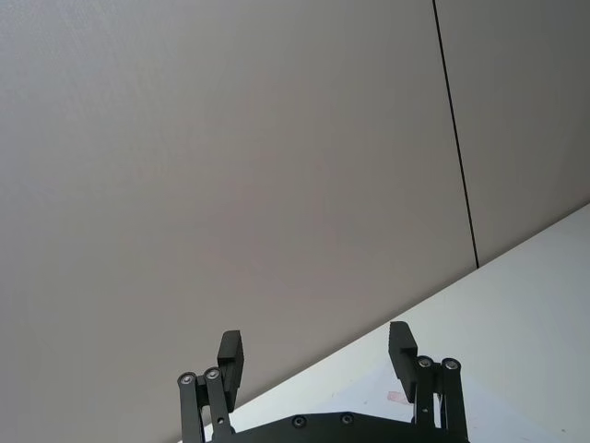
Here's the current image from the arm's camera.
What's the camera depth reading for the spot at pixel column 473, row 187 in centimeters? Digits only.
51.8
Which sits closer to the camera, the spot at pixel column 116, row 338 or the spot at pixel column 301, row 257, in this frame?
spot at pixel column 116, row 338
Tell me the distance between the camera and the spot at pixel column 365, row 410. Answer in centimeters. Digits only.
35.2
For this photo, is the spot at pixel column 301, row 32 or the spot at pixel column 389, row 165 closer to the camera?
spot at pixel column 301, row 32
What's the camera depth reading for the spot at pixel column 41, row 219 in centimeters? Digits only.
30.8
